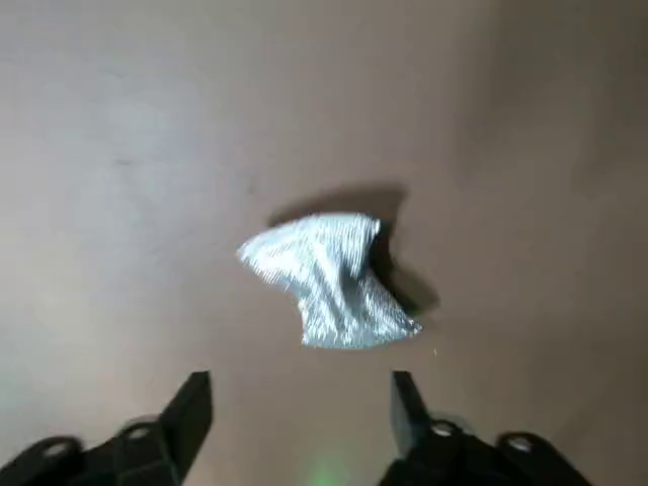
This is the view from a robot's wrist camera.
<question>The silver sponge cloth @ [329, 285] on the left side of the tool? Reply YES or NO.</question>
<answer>NO</answer>
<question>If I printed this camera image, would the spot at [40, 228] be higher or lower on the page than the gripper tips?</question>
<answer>The spot at [40, 228] is higher in the camera image.</answer>
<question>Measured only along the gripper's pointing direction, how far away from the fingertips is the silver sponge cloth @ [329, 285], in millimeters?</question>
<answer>114 mm along the approach axis.</answer>
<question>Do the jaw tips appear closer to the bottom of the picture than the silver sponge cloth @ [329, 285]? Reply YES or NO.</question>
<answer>YES.</answer>
